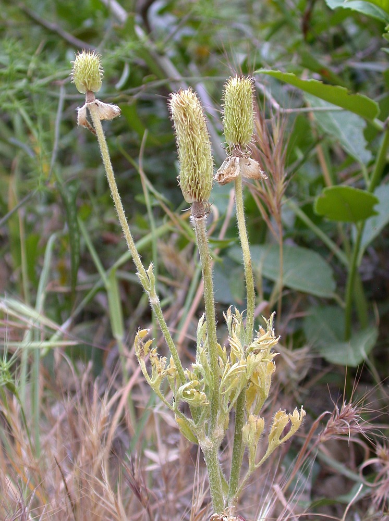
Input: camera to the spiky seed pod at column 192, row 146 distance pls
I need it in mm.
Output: 238mm
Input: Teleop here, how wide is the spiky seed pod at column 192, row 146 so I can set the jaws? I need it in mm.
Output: 10mm
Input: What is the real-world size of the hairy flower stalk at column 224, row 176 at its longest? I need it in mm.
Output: 142mm
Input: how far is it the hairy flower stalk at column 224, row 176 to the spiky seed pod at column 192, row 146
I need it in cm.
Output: 2.3cm
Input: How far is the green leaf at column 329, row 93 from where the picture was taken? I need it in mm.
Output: 362mm
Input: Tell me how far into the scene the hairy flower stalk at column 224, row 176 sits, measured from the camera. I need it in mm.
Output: 257mm
